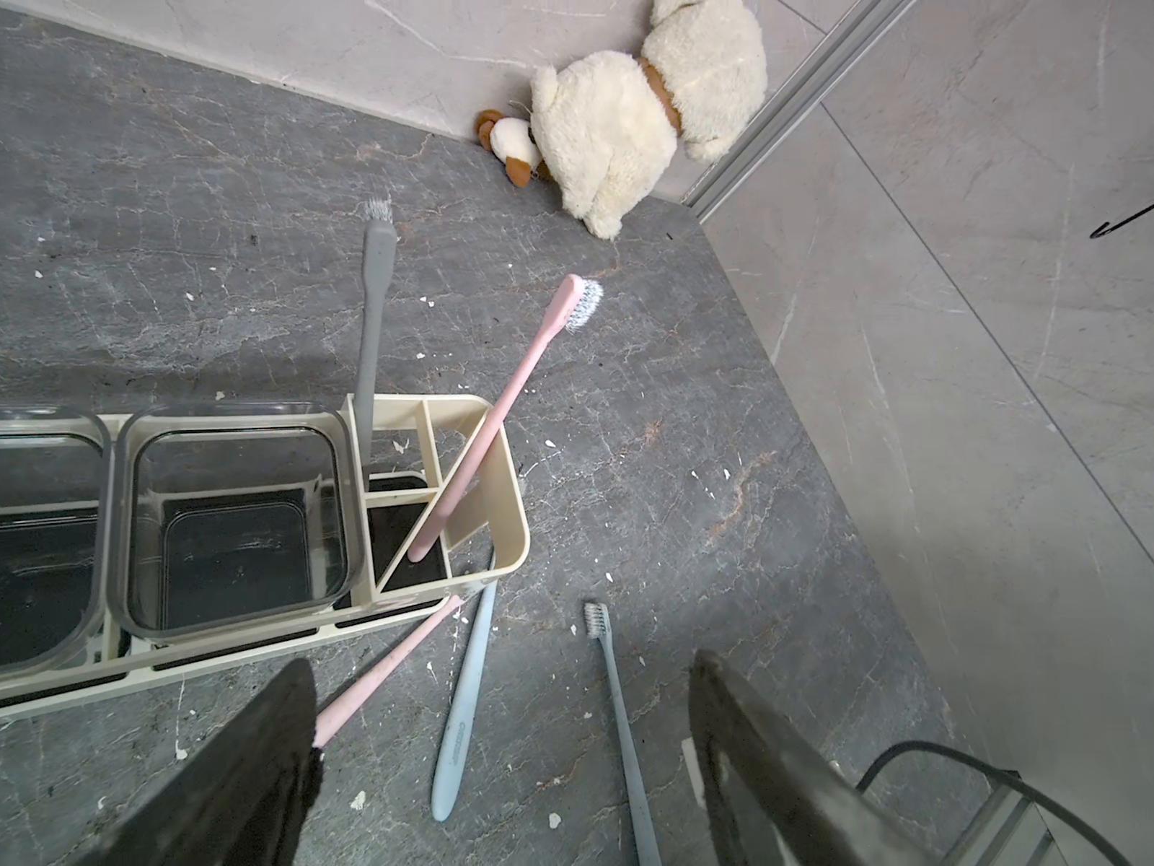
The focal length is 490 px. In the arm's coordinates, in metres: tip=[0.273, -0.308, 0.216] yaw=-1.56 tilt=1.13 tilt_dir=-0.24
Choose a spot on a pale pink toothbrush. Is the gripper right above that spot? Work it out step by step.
Pale pink toothbrush: pixel (350, 701)
Going straight down, the gripper lands at: (319, 735)
Gap right in the picture ≈ 0.011 m
Gap up in the picture ≈ 0.014 m
Picture right, in the arm's axes = (cos(yaw), sin(yaw)) = (cos(-1.56), sin(-1.56)) = (0.011, -1.000)
Picture up, in the arm's axes = (-sin(yaw), cos(yaw)) = (1.000, 0.011)
Move = gap right × picture right + gap up × picture up = 0.011 × (0.011, -1.000) + 0.014 × (1.000, 0.011) = (0.014, -0.011) m
New position = tip + move = (0.273, -0.308) + (0.014, -0.011) = (0.287, -0.319) m
Length of the move = √(0.014² + (-0.011)²) = 0.018 m
Lined up (within 0.02 m)? 0.018 < 0.02, so yes
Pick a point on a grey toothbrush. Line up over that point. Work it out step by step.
Grey toothbrush: pixel (595, 611)
Going straight down, the gripper lands at: (319, 735)
Gap right in the picture ≈ 0.174 m
Gap up in the picture ≈ 0.073 m
Picture right, in the arm's axes = (cos(yaw), sin(yaw)) = (cos(-1.56), sin(-1.56)) = (0.011, -1.000)
Picture up, in the arm's axes = (-sin(yaw), cos(yaw)) = (1.000, 0.011)
Move = gap right × picture right + gap up × picture up = 0.174 × (0.011, -1.000) + 0.073 × (1.000, 0.011) = (0.075, -0.173) m
New position = tip + move = (0.273, -0.308) + (0.075, -0.173) = (0.348, -0.481) m
Length of the move = √(0.075² + (-0.173)²) = 0.189 m
Already lined up (within 0.02 m)? 0.189 ≥ 0.02, so no
